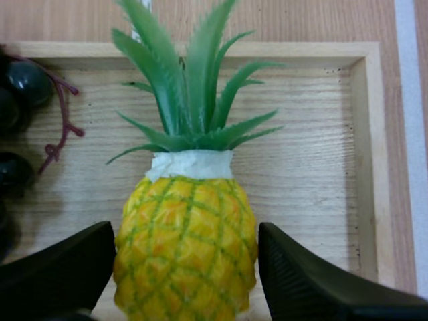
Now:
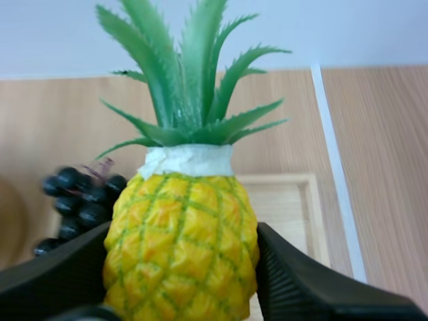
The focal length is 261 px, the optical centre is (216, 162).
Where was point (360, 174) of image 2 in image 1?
out of view
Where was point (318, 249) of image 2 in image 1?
[369, 178]
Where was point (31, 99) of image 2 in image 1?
out of view
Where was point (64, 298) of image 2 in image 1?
on the gripper
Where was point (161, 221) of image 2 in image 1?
moved
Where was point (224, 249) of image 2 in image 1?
moved
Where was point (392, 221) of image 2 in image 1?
out of view
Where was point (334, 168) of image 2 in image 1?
[402, 39]
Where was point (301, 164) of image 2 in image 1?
[345, 30]
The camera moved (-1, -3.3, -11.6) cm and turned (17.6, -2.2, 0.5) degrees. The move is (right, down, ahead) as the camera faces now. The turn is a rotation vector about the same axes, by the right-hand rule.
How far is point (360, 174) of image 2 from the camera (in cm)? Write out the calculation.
In image 1: out of view, so can't triangulate
Depth ≈ 28.2 cm
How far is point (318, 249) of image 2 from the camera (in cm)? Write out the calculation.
In image 1: (369, 178)
Lens distortion: small
Without the rotation = (369, 178) rotated by (-17.6, 2.2, -0.5) degrees = (395, 263)
Shift in x = 395 - 318 = 77 px
Pixels from centre = 395 - 216 = 179 px
Depth = (focal length * move right - pixels from centre * move ahead) / shift = (261 * (-1) - 179 * (-11.6)) / 77 = (-261 - (-2076.4)) / 77 = 1815.4 / 77 = 23.6 cm
